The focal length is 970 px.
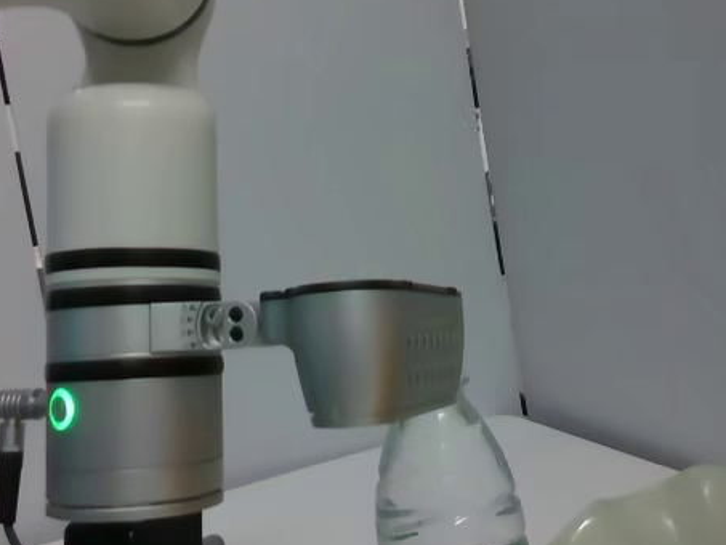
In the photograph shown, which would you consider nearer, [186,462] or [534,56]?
[186,462]

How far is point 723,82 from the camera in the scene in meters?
0.599

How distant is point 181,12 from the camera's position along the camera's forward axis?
0.345m

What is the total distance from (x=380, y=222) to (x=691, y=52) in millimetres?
330

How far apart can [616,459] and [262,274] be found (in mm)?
324

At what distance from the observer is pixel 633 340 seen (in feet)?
2.433

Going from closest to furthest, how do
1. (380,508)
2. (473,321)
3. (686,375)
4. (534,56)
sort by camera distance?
(380,508) → (686,375) → (534,56) → (473,321)

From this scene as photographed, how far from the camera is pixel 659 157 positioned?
0.670 m

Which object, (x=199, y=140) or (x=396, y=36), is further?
(x=396, y=36)

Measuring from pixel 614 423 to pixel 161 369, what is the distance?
0.539 meters

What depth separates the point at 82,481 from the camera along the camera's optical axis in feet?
1.064

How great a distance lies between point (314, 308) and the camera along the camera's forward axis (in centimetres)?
32.2

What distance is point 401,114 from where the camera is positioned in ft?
2.845

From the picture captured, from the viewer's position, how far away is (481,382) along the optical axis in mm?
915

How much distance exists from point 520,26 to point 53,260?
21.84 inches

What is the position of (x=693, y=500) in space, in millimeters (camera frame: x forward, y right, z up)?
(524, 175, -121)

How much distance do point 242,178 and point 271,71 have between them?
0.313ft

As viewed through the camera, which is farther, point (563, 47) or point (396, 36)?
point (396, 36)

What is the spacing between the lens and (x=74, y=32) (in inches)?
30.24

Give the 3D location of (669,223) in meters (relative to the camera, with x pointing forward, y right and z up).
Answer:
(0.675, 0.212, 0.034)

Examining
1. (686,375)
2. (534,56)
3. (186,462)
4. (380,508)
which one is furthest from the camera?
(534,56)

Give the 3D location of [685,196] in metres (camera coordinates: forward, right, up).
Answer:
(0.653, 0.216, 0.051)
